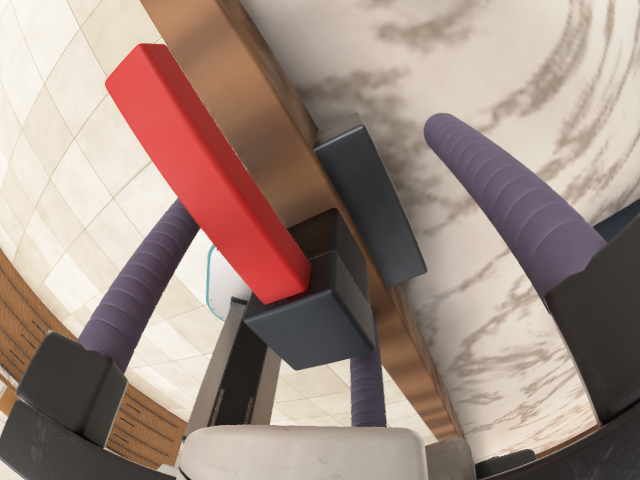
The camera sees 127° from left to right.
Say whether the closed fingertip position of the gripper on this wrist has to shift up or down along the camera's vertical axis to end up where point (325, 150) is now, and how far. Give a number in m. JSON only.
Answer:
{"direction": "up", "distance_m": 0.029}

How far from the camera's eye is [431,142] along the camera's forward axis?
0.318 feet

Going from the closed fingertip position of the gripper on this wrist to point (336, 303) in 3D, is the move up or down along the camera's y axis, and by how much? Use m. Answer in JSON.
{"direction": "down", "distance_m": 0.029}

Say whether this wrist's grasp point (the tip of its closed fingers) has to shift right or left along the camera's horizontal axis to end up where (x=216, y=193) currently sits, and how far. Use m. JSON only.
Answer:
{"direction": "left", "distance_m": 0.033}

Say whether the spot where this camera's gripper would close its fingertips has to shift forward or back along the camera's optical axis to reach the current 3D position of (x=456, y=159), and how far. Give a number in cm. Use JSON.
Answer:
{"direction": "back", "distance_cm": 6.5}

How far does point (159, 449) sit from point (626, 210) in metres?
3.92

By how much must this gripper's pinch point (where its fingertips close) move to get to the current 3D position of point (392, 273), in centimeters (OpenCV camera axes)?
(3.4, 2.8, 1.5)

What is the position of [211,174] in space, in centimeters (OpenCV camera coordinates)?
(-2.8, -1.7, 7.0)

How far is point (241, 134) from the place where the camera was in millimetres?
114

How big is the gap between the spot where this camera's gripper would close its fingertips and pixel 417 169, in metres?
0.07

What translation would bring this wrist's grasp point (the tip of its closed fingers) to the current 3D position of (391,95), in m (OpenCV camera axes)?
(0.034, -0.071, 0.004)

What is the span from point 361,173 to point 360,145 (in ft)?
0.04

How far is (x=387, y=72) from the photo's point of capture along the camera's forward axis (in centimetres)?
13.8

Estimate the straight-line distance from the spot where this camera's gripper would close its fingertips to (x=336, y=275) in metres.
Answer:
0.05

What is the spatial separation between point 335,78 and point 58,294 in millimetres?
2860

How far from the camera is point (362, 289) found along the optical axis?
0.12 m

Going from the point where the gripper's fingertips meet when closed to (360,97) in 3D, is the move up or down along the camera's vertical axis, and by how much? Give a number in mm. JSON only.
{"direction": "up", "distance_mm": 70}

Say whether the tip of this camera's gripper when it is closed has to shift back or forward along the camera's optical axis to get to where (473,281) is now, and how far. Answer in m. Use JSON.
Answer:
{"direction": "forward", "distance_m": 0.072}

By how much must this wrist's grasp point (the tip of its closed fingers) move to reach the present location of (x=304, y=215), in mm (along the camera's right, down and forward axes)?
(-13, -2, -7)

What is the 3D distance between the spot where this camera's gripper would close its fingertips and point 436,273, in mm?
115
